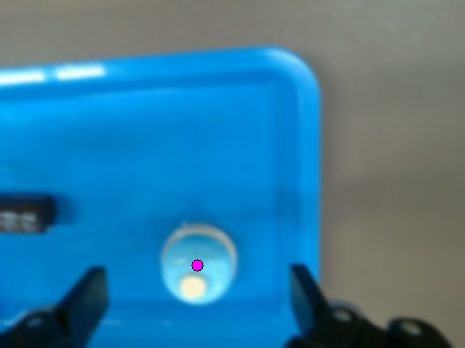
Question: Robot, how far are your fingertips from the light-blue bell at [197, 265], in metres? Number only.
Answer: 0.080

